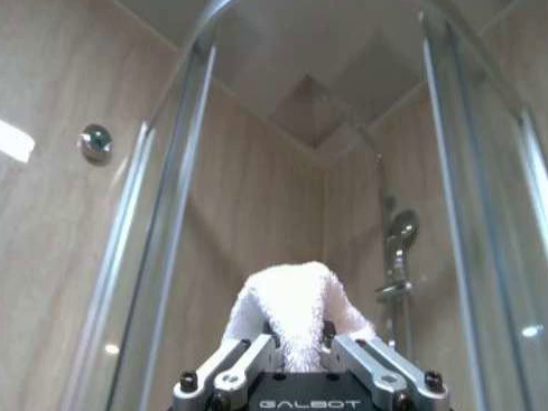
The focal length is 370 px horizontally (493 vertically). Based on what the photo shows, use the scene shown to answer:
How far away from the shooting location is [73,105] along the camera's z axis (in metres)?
1.17

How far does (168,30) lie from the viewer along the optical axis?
1426mm

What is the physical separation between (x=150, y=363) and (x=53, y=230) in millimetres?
597

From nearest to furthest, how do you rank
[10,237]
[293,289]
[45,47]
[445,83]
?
[293,289]
[445,83]
[10,237]
[45,47]

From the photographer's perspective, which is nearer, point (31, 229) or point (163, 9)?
point (31, 229)

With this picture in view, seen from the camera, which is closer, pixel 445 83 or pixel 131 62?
pixel 445 83

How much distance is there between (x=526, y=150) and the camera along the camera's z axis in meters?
0.92

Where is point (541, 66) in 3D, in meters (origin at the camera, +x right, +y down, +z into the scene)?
(0.740, -0.288, 0.982)

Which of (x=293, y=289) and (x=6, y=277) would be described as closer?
(x=293, y=289)

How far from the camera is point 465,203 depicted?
0.65 m

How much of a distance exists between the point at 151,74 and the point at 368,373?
4.663ft

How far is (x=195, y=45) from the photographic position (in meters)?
1.00

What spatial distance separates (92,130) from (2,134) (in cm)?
23.2

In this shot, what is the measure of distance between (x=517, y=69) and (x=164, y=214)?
1.02 metres

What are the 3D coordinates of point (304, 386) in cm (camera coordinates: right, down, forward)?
(1.1, 5.1, 13.5)

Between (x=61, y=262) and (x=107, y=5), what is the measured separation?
0.78 meters

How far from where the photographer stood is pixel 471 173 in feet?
2.21

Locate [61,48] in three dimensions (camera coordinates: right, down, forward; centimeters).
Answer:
(-71.0, -39.2, 120.5)

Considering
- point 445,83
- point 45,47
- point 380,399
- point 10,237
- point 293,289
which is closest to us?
point 380,399

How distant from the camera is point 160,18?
1395 millimetres

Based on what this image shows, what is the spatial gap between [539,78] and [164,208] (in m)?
1.02

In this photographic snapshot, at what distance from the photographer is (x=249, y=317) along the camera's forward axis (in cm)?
21.1

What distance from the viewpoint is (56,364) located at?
92.0cm
